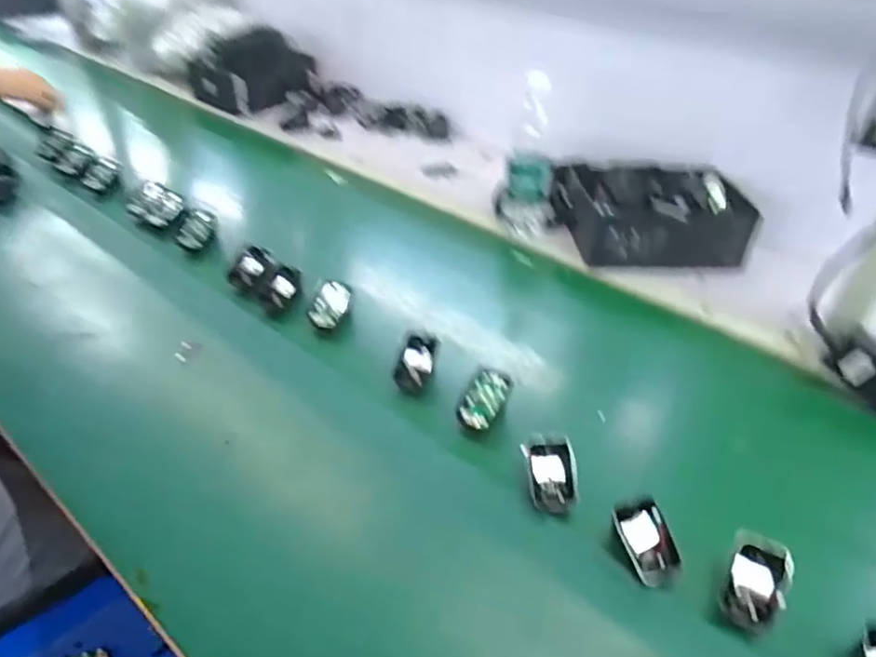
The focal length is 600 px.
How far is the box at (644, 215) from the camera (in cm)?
93.3
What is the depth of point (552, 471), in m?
0.56
